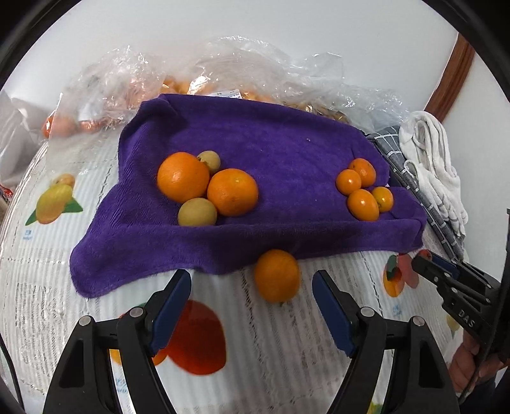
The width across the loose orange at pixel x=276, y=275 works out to 0.030 meters.
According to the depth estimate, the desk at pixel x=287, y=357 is 0.111 meters from the camera.
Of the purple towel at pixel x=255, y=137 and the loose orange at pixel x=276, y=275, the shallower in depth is the loose orange.
